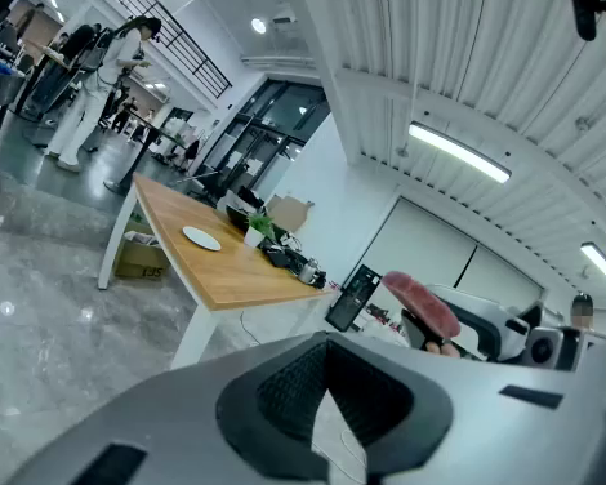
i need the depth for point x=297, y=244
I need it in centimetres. 131.8 cm
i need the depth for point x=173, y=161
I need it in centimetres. 511.1 cm
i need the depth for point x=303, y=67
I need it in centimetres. 454.4 cm
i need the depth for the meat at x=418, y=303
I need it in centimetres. 13.0 cm
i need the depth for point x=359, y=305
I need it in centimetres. 292.0 cm
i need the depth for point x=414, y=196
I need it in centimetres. 337.4 cm
